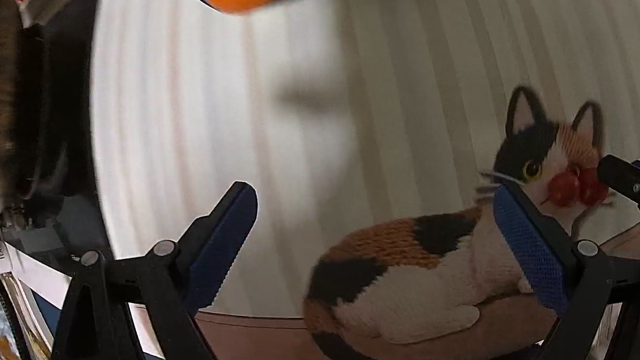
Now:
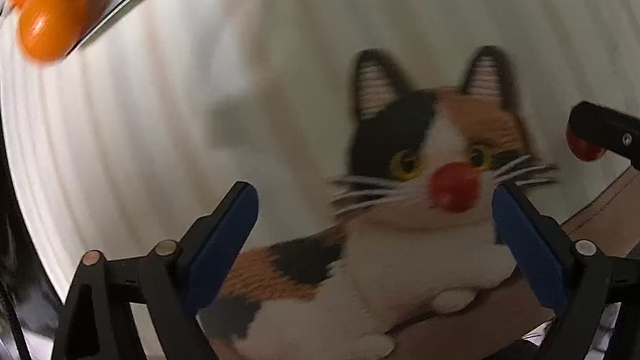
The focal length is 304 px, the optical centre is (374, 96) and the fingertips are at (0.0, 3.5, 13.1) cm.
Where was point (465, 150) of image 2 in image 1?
[567, 169]
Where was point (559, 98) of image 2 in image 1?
[626, 147]
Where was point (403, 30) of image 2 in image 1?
[545, 77]
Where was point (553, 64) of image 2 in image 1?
[626, 122]
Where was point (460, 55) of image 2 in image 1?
[576, 103]
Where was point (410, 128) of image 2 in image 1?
[540, 146]
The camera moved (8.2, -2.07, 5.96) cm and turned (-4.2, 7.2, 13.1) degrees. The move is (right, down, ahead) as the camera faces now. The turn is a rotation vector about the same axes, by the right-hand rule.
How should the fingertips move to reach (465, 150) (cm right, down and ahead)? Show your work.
In image 1: (567, 169)
Lens distortion: too large to triangulate
Depth by eye ≈ 15.9 cm
Right of the camera ≈ 4.9 cm
Down from the camera ≈ 3.0 cm
From the fingertips = (right, down, depth) - fingertips = (4.9, 3.0, 15.9) - (0.0, 3.5, 13.1) = (4.9, -0.5, 2.8) cm
Between the fingers? no
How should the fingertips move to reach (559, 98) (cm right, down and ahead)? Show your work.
In image 1: (626, 147)
Lens distortion: too large to triangulate
Depth by eye ≈ 16.3 cm
Right of the camera ≈ 11.4 cm
Down from the camera ≈ 0.1 cm
From the fingertips = (right, down, depth) - fingertips = (11.4, 0.1, 16.3) - (0.0, 3.5, 13.1) = (11.4, -3.4, 3.2) cm
Between the fingers? no
